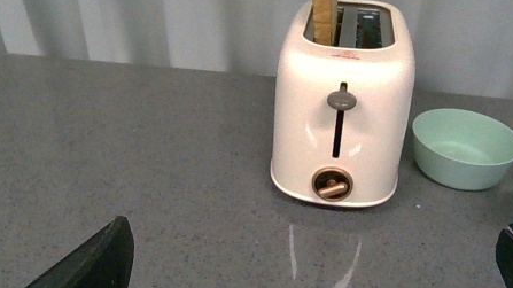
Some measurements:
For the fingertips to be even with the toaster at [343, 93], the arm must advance 266 millimeters.
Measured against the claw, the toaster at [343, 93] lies right.
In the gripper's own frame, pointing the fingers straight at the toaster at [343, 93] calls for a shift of 51 millimeters to the right and 85 millimeters down.
